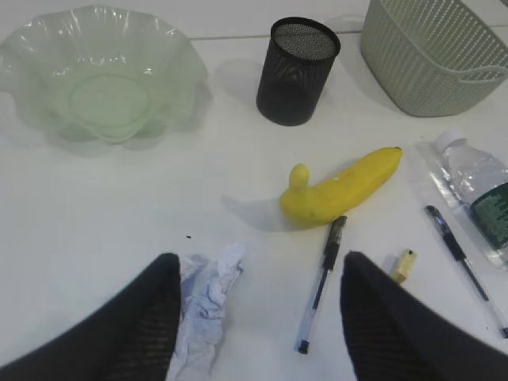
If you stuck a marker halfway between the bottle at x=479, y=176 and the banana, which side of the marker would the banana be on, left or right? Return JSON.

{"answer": "left"}

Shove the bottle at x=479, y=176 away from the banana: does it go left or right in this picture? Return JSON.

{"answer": "right"}

